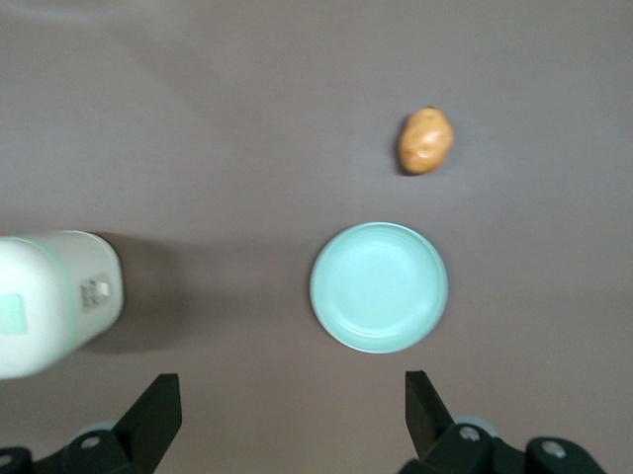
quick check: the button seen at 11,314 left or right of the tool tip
Left
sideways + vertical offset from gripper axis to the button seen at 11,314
Left: 32.9 centimetres, then down: 6.3 centimetres
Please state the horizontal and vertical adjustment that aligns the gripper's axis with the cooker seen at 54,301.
Left: 29.3 centimetres, then down: 5.4 centimetres
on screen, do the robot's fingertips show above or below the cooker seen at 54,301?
Below
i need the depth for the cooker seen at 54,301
42.7 centimetres
